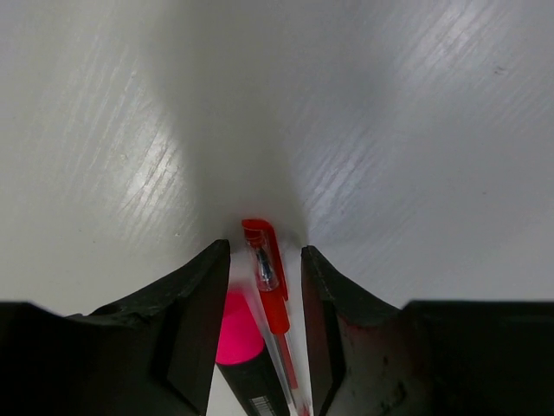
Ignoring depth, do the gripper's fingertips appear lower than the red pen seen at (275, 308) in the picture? No.
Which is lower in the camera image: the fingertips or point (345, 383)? Point (345, 383).
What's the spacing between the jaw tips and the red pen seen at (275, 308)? Approximately 3.2 cm.
